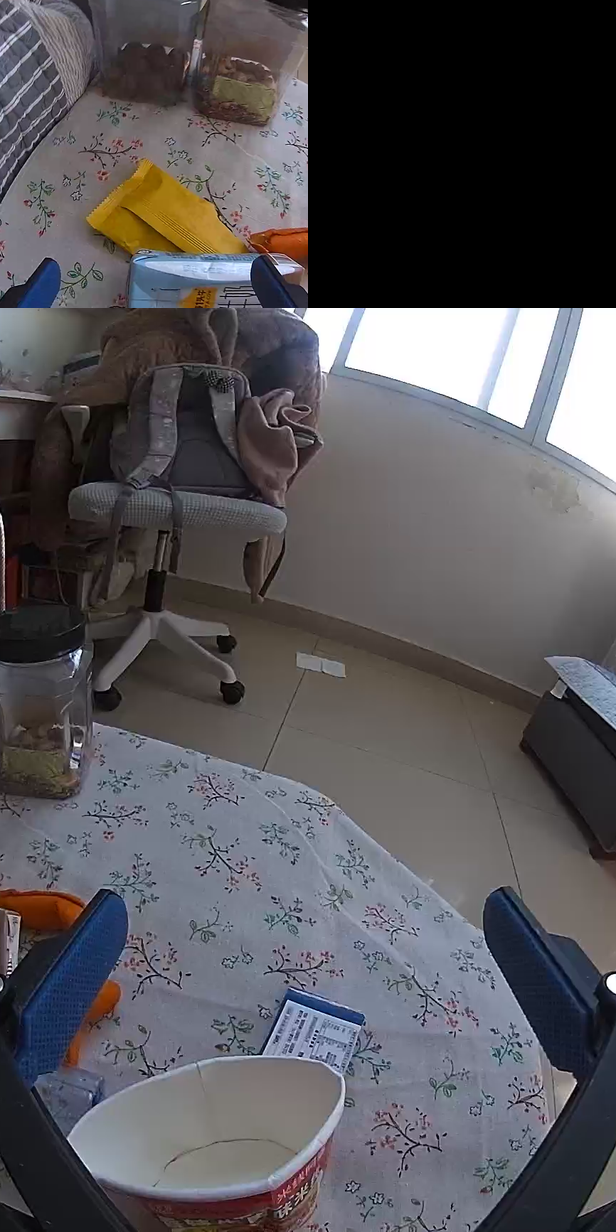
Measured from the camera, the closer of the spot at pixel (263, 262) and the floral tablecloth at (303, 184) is the spot at pixel (263, 262).
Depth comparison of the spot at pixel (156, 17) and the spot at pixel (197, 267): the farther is the spot at pixel (156, 17).
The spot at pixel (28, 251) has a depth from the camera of 0.181 m.
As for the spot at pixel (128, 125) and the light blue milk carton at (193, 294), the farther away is the spot at pixel (128, 125).
